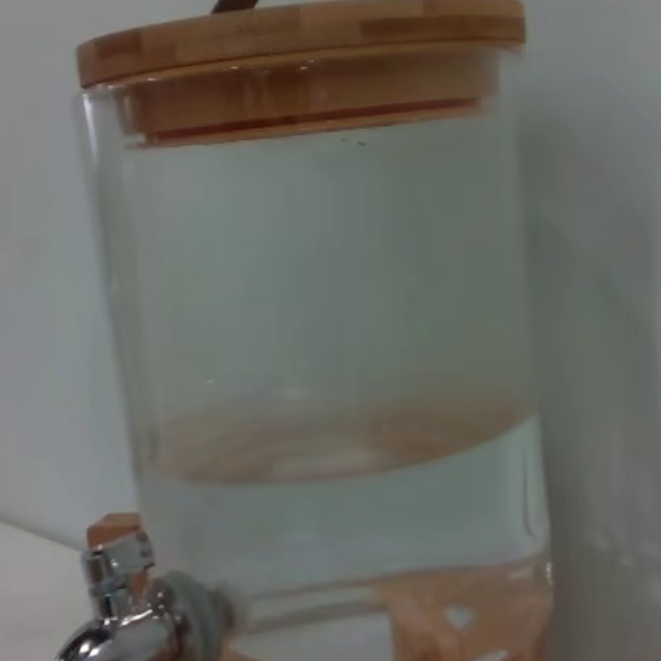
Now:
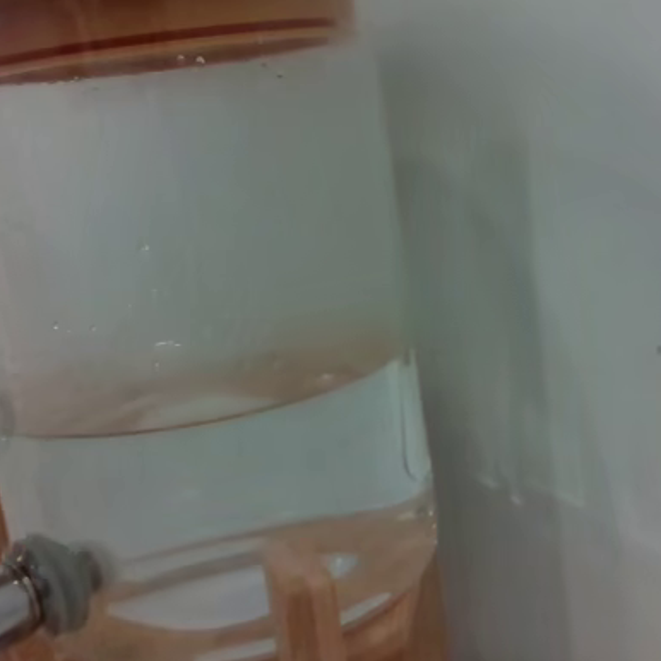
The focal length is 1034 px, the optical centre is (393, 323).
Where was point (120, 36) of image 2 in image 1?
[285, 115]
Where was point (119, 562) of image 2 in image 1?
[247, 601]
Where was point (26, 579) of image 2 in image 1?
[166, 615]
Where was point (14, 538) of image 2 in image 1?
[154, 574]
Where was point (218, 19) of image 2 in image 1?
[375, 100]
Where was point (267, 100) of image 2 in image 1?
[415, 174]
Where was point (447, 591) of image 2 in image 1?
[550, 647]
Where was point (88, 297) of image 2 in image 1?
[238, 352]
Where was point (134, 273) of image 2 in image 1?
[282, 332]
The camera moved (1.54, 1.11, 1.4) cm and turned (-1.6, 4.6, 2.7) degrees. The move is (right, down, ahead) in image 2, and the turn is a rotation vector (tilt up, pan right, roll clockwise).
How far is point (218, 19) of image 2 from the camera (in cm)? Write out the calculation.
Same point in image 1: (375, 100)
Lens distortion: small
Without the rotation = (375, 100) rotated by (1.6, -4.6, -2.7) degrees = (280, 71)
Parallax in x = 280 − 218 = 62 px
Pixels from centre = 280 − 393 = -113 px
Depth = (focal length × move right − pixels from centre × move ahead) / parallax = (1034 × 1.54 − (-113) × 1.4) / 62 = (1592.36 − (-158.2)) / 62 = 1750.56 / 62 = 28.2 cm
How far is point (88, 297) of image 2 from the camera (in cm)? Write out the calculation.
Same point in image 1: (238, 352)
Lens distortion: small
Without the rotation = (238, 352) rotated by (1.6, -4.6, -2.7) degrees = (153, 333)
Parallax in x = 153 − 88 = 65 px
Pixels from centre = 153 − 393 = -240 px
Depth = (focal length × move right − pixels from centre × move ahead) / parallax = (1034 × 1.54 − (-240) × 1.4) / 65 = (1592.36 − (-336)) / 65 = 1928.36 / 65 = 29.7 cm
